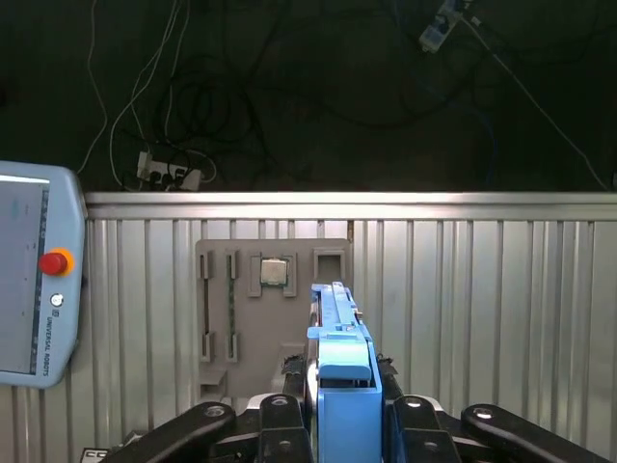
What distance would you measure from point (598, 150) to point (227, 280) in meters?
1.434

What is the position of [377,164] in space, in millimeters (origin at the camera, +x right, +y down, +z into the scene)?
(243, -252, 1342)

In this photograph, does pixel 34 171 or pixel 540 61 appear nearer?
pixel 34 171

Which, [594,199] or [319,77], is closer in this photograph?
[594,199]

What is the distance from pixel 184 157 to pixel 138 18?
0.527 m

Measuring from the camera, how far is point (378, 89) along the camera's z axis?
132.2 centimetres

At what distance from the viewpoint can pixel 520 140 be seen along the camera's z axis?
52.01 inches

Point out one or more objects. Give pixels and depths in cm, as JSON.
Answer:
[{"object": "disk", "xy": [342, 370], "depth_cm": 12.5}]

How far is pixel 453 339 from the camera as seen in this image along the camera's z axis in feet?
1.689

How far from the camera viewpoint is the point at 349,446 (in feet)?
0.398

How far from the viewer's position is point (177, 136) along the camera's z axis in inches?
53.76

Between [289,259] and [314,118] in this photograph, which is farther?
[314,118]

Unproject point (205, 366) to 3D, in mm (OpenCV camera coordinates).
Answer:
(-139, 176, 515)

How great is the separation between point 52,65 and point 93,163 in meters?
0.392

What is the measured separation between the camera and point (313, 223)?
0.515 metres

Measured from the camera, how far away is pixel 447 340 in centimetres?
51.5

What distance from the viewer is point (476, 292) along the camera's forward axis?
0.511 metres

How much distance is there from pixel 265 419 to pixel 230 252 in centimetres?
39.9
